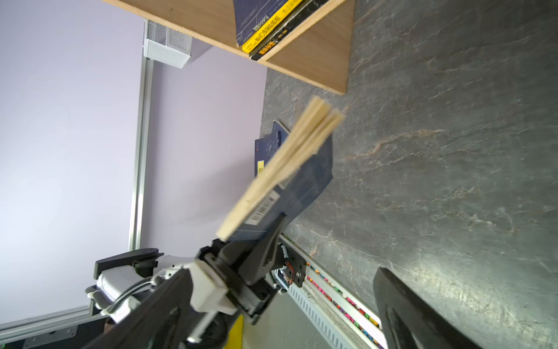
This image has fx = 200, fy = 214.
Compared with the jaws, is the yellow label near (x=252, y=45) on the left or the right? Use a full sentence. To bring the tool in line with the yellow label near (x=252, y=45), nudge it left.
In image terms, is the top navy book near (x=252, y=11) left of the end effector? Answer yes or no. Yes.
in gripper frame, up/down to the top navy book near (x=252, y=11)? Use a full sentence. On the wrist cam picture, the top navy book near (x=252, y=11) is away from where the fingers aim, vertically, by 14.1 cm up.
What distance along the pointing axis separates the jaws from the top navy book near (x=252, y=11)? Use a full sentence. The approach depth from the fingertips to the top navy book near (x=252, y=11) is about 24.0 cm.
How far ahead of the fingertips, along the approach axis, is the yellow label near (x=252, y=45)? Use a full sentence. In the gripper's forward direction, the gap from the tips to the yellow label near (x=252, y=45) measures 26.3 cm.
